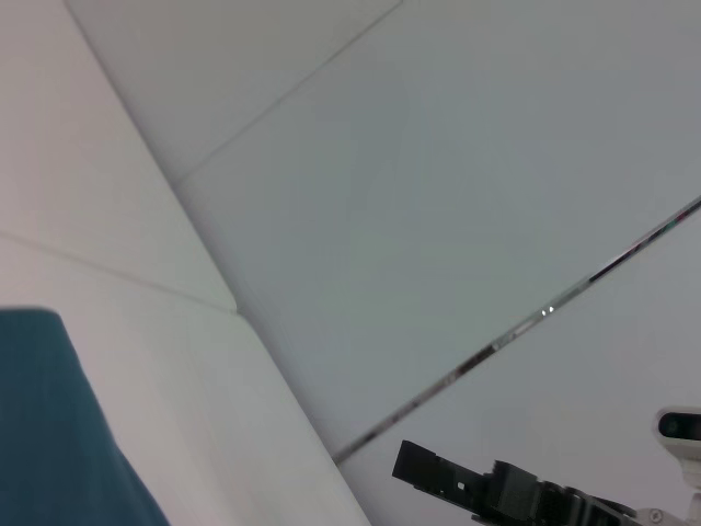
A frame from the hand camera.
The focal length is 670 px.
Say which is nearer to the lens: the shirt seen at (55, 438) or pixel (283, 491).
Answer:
The shirt seen at (55, 438)
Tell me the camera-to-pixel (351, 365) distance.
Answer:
28 inches
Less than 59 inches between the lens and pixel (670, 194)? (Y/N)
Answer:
Y
